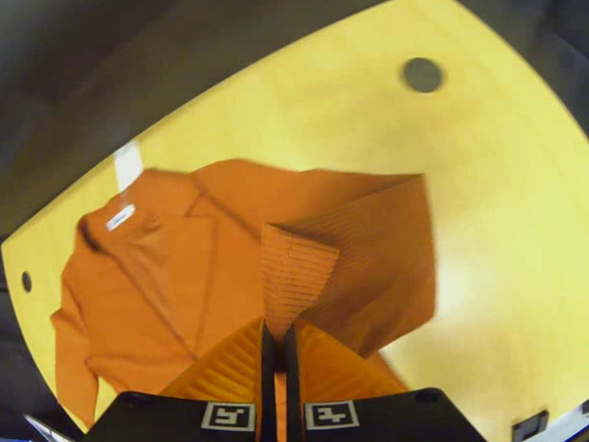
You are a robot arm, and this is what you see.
Looking at this photo, is the spot at pixel (223, 358) or the spot at pixel (144, 162) farther from where the picture was taken?
The spot at pixel (144, 162)
How far off is the spot at pixel (110, 18) from the spot at pixel (303, 404)?
30.6 centimeters
Depth reading at the spot at pixel (524, 305)?
25.1 centimeters
What's the depth of the spot at pixel (303, 404) in this frame?
8.0 centimeters
Does the spot at pixel (199, 325) fall at a range of less than 20 centimeters from the camera? True or false?
False
What depth does the camera see the spot at pixel (22, 81) at?
17.4 centimeters
From the spot at pixel (524, 305), how far is the spot at pixel (199, 325)?
35.6 centimeters
